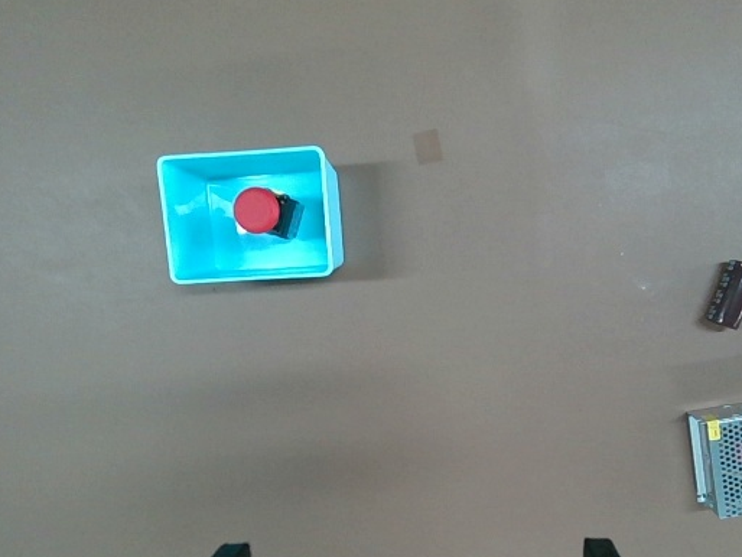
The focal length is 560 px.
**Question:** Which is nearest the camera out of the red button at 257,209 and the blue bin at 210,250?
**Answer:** Pretty sure it's the red button.

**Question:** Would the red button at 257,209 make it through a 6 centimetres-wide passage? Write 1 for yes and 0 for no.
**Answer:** 1

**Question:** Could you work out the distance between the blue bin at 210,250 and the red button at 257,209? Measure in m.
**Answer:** They're about 0.107 metres apart.

